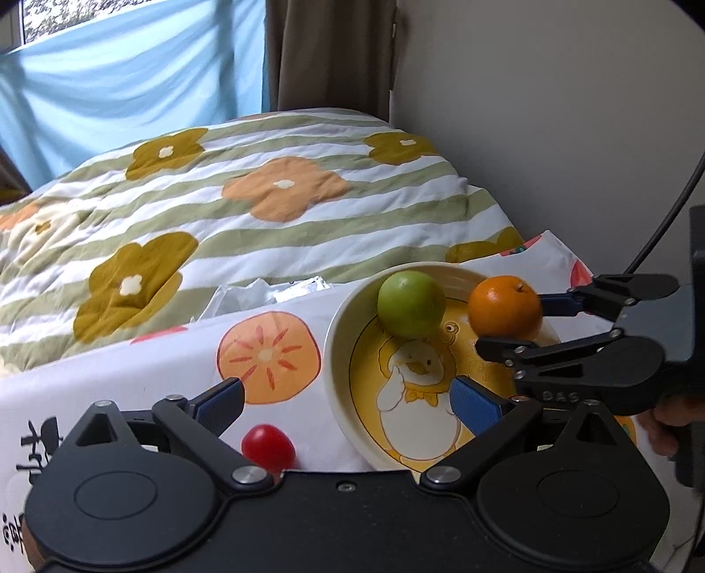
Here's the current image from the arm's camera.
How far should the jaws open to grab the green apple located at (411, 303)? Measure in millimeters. Roughly 55 mm.
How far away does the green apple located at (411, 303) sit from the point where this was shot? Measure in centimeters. Roughly 24.4 cm.
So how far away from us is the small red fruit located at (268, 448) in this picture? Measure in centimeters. Roughly 18.9 cm.
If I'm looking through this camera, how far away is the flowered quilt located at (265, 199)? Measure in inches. Roughly 27.2 in.
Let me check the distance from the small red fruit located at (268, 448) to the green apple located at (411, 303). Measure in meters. Roughly 0.145 m.
